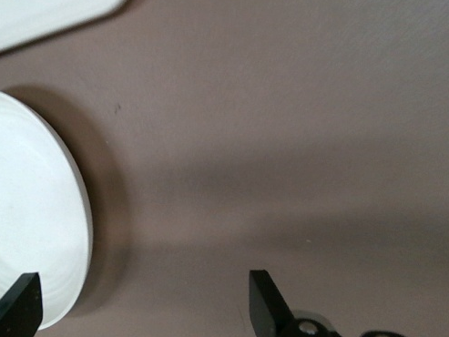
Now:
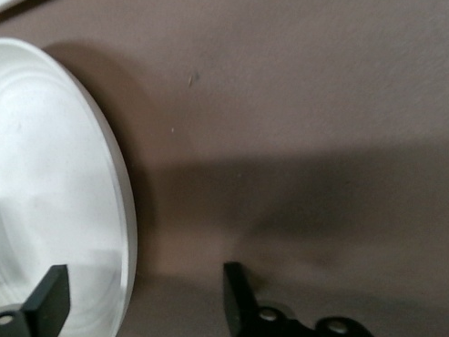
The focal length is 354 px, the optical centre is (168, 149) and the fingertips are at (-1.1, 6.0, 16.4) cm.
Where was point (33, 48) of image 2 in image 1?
out of view
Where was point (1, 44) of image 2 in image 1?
out of view
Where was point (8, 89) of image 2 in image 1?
out of view
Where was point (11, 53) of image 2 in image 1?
out of view
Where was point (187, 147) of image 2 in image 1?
[117, 153]
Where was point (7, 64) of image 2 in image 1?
out of view
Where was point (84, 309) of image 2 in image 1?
[57, 276]
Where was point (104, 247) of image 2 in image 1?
[70, 233]
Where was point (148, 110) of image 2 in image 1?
[90, 130]
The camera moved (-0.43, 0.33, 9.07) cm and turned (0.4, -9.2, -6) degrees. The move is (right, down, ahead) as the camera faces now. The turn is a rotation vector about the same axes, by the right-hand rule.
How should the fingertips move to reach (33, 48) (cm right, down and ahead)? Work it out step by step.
In image 1: out of view, so can't triangulate
Depth by eye ≈ 18.0 cm
Right of the camera ≈ -7.0 cm
Down from the camera ≈ -5.2 cm
From the fingertips = (right, down, depth) − fingertips = (-7.0, -5.2, 18.0) − (-1.1, 6.0, 16.4) = (-5.9, -11.2, 1.6) cm
Between the fingers? no
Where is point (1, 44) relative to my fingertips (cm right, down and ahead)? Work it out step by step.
In image 1: out of view, so can't triangulate
Depth by eye ≈ 19.5 cm
Right of the camera ≈ -9.3 cm
Down from the camera ≈ -5.9 cm
From the fingertips = (right, down, depth) − fingertips = (-9.3, -5.9, 19.5) − (-1.1, 6.0, 16.4) = (-8.2, -11.9, 3.1) cm
Between the fingers? no
